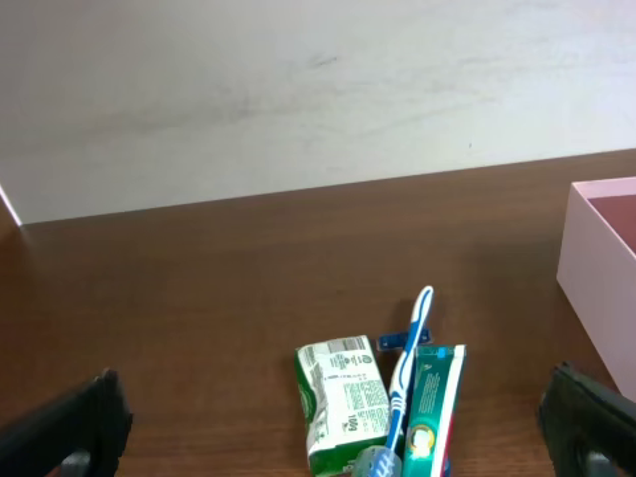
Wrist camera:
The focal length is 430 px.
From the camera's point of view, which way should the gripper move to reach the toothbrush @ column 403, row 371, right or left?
right

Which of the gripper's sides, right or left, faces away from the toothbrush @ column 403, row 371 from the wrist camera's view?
left

